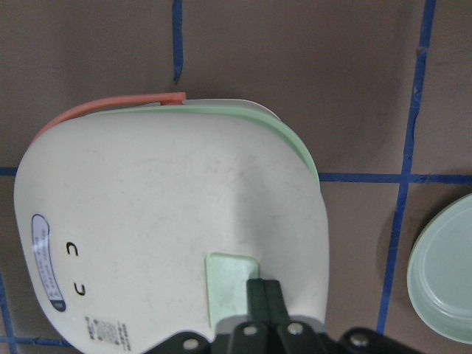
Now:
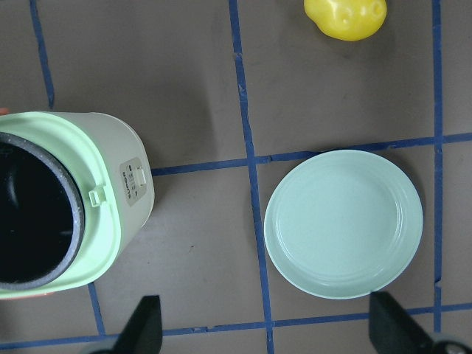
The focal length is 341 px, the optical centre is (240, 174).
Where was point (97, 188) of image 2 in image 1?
hidden
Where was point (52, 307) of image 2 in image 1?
hidden
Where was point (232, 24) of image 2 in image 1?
[426, 10]
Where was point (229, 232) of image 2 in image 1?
[358, 254]
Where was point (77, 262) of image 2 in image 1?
hidden
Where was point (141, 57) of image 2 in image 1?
[302, 36]
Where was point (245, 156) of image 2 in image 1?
[398, 172]
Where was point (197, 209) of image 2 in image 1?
[327, 224]
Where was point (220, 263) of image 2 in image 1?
[339, 286]
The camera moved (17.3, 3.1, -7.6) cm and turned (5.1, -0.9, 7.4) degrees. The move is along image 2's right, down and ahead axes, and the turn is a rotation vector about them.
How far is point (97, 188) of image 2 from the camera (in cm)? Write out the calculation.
In image 1: hidden, so can't triangulate
Estimated depth ≈ 29.3 cm
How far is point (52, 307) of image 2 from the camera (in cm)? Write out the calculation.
In image 1: hidden, so can't triangulate
Estimated depth ≈ 49.6 cm
